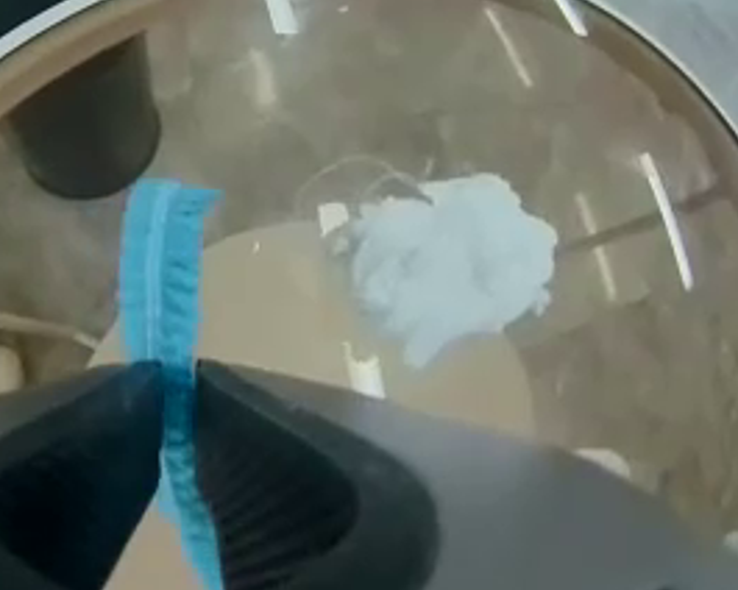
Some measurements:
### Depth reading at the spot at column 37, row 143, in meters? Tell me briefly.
The z-distance from the camera to the spot at column 37, row 143 is 0.325m.

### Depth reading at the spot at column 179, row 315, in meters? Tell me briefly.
From the viewpoint of this photo, the spot at column 179, row 315 is 0.108m away.

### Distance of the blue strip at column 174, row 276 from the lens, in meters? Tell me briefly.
In camera coordinates, the blue strip at column 174, row 276 has a depth of 0.106m.

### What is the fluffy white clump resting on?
A round glass tabletop

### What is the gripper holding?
The gripper is holding a blue, fabric-like strip between its black fingers.

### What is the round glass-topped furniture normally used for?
Putting things on, as a table

